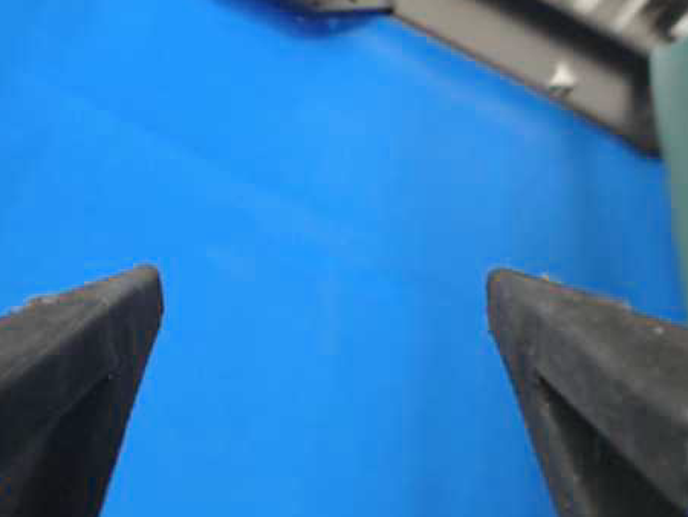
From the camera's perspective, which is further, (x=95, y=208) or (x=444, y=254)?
(x=444, y=254)

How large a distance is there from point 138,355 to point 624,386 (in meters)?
0.076

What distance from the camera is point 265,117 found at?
615mm

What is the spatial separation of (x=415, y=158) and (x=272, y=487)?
28.1cm

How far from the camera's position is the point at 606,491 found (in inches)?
4.87

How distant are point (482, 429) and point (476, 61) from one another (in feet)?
1.135

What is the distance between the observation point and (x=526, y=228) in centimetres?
66.9

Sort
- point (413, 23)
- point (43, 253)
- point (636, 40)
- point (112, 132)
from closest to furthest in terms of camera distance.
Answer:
1. point (43, 253)
2. point (112, 132)
3. point (413, 23)
4. point (636, 40)

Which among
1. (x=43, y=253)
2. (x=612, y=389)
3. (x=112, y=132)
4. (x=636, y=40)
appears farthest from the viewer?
(x=636, y=40)

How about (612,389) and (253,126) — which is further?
(253,126)

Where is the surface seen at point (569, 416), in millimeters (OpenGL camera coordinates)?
(30, -21, -134)

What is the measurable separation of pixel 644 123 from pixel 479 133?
0.680 feet

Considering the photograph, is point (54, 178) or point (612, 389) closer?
point (612, 389)

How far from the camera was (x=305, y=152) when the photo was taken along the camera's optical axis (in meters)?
0.612

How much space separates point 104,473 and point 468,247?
0.503m

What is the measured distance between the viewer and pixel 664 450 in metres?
0.098

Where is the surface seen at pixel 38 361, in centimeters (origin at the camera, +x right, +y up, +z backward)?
(-3.4, -1.1, -11.0)

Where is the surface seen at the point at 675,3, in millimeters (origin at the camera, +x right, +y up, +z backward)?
(876, 674, -2617)

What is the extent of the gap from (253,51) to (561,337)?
0.554 m

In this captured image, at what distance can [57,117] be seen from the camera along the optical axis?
531mm

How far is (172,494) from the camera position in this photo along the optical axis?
42.3 centimetres

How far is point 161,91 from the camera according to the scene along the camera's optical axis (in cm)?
58.5

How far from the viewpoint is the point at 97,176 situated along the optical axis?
20.36 inches
